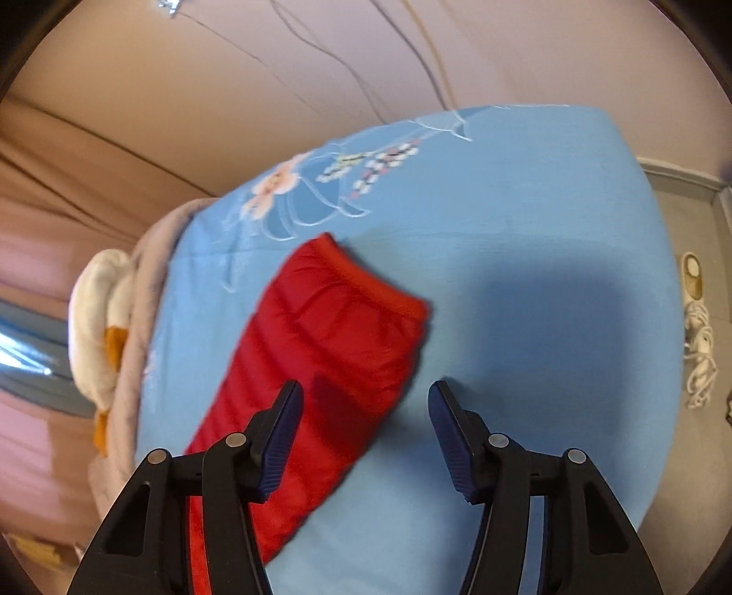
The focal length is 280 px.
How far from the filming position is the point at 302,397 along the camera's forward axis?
0.384ft

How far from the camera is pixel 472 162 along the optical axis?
142mm

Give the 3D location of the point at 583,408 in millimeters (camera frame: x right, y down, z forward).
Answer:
(85, 36, 81)

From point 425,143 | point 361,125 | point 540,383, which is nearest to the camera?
point 540,383

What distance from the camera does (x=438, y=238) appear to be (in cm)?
14.2

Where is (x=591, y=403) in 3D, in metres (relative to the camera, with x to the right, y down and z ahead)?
(0.088, 0.035, 0.080)

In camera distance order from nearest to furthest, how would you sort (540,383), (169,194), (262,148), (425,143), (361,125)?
(540,383) < (425,143) < (361,125) < (262,148) < (169,194)

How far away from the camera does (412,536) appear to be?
10.4 centimetres

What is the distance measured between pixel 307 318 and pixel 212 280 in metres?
0.235

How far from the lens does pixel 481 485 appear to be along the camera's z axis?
6.1 centimetres

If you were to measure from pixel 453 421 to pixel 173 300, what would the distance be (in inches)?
21.07

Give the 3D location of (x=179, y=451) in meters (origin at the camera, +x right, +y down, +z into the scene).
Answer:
(-0.255, 0.188, 0.291)

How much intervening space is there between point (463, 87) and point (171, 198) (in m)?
1.350

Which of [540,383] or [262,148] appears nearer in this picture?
[540,383]

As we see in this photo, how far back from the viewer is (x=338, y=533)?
0.127 meters

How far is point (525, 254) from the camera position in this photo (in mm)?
113

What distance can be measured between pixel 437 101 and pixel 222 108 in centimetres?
58.3

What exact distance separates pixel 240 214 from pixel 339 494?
0.320 m

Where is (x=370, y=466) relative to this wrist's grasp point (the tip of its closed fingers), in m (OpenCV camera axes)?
(0.001, 0.041, 0.000)

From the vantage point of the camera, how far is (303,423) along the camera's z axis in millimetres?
135

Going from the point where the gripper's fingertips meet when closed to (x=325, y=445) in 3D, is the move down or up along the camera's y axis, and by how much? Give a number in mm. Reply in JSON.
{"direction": "down", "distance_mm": 28}

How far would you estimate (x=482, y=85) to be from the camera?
0.370 metres

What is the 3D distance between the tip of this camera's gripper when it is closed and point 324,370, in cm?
2.4

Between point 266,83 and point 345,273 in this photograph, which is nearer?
point 345,273

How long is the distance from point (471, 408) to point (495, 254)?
0.235 ft

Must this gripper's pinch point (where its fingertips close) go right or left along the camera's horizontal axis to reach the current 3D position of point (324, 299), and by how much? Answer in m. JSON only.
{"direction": "left", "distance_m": 0.023}

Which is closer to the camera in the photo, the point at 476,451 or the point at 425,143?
the point at 476,451
